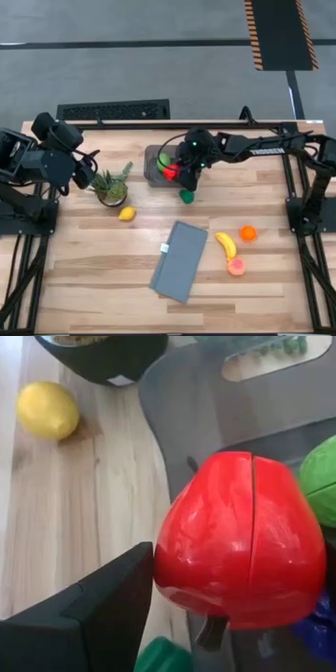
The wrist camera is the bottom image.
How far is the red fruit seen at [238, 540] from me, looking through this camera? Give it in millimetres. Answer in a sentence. Measured from the camera, the red fruit seen at [238, 540] is 87 millimetres away.
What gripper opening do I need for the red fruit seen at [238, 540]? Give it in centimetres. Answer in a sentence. The estimated width of the red fruit seen at [238, 540] is 5.1 centimetres.
